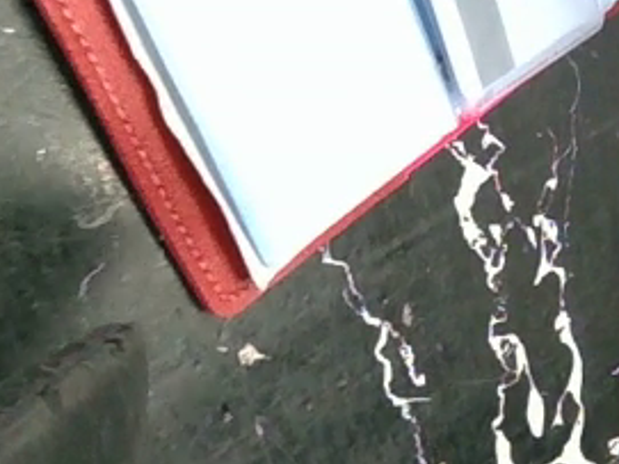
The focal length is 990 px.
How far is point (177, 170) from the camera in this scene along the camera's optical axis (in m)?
0.197

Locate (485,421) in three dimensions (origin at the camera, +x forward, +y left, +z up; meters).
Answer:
(0.266, -0.049, -0.052)

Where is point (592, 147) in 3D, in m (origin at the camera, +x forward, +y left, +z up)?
(0.277, -0.082, 0.024)

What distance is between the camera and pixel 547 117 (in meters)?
0.264

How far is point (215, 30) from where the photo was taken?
0.633ft

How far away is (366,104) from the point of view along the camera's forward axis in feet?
0.711

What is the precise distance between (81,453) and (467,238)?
5.68 inches

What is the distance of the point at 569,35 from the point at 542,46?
1.0cm

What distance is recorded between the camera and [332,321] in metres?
0.231

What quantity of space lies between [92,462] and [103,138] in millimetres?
79

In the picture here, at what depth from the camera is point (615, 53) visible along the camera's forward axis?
0.277m

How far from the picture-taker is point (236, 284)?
0.687ft

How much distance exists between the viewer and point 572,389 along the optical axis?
0.286m

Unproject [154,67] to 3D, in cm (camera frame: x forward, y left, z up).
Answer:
(18.7, 2.8, 3.0)

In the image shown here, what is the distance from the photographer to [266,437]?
225 mm
